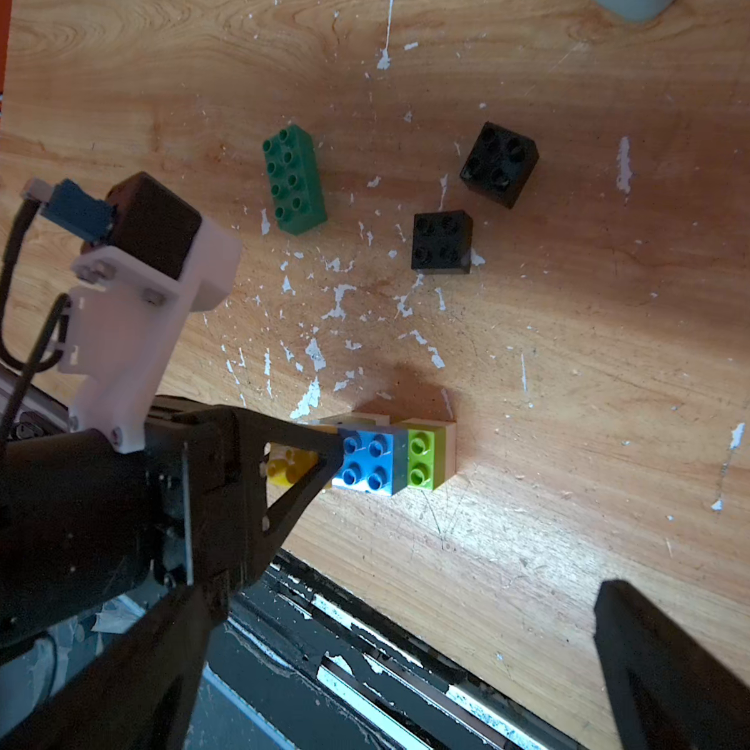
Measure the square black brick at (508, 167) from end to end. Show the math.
True size ≈ 3.6 cm
Edges: (472, 149), (528, 178)
Size in the image = sqrt((528 - 472)^2 + (178 - 149)^2) = 63 px
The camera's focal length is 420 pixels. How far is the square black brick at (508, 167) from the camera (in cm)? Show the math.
Depth = focal length * true size / size in the image = 420 * 3.6 / 63 = 24.0 cm
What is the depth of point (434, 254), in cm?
25.5
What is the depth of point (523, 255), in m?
0.250
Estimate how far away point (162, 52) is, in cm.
39.6
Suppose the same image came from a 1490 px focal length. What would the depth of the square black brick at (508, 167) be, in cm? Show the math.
Depth = focal length * true size / size in the image = 1490 * 3.6 / 63 = 85.1 cm
